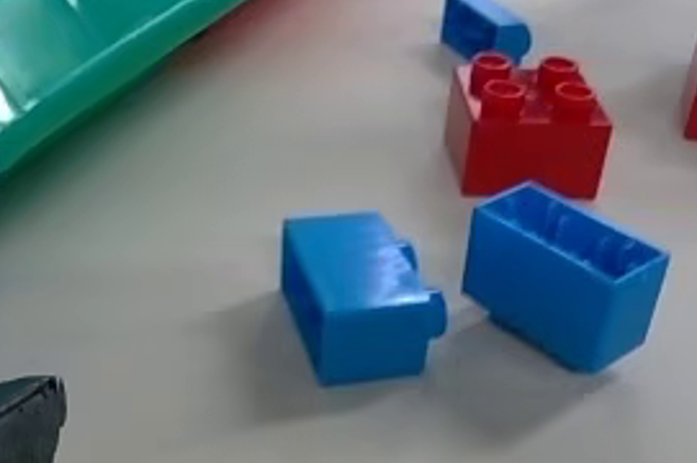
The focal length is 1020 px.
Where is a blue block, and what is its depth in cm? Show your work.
Location: (556, 273)
Edges: (472, 233), (649, 326)
Apparent span = √((649 - 472)² + (326 - 233)²) = 200 px
Actual span ≈ 3.6 cm
Distance = focal length × actual span / apparent span = 1020 × 3.6 / 200 = 18.4 cm
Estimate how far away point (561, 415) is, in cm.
17.8
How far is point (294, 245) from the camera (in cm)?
18.7
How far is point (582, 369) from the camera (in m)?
0.18
